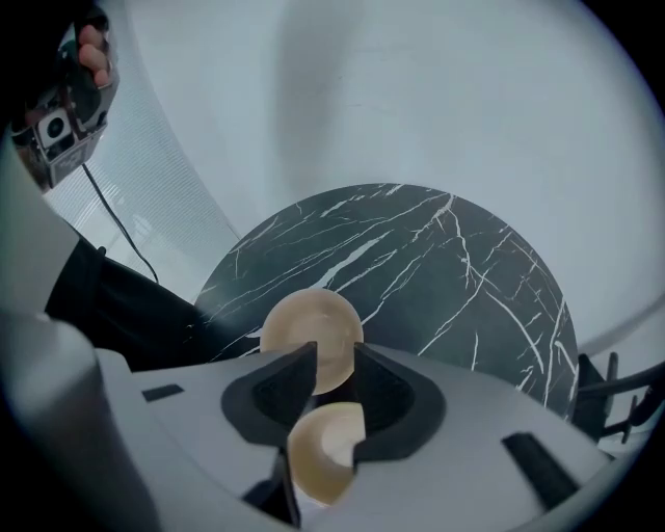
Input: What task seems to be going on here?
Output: Someone seems to be using a hand-held gripper to handle beige bowls or cups at a round table.
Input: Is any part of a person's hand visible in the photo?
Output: Yes, some fingers are visible near the upper left, holding a device.
Input: Which one is closer to the lens, pixel (469, 297) or pixel (423, 174), in this image?
Output: pixel (469, 297)
Input: Give me the difference in range between pixel (296, 123) and pixel (477, 306), the first being farther. I need it in m.
Output: roughly 0.194 metres
Input: Along the viewing direction, how far away is the counter bowl at (310, 330) (m)?
Output: roughly 0.206 metres
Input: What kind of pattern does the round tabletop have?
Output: It has a marble-like pattern of white veins on a dark background.
Input: Where along the depth axis is pixel (433, 215), counting from the camera (m)?
Output: roughly 0.310 metres
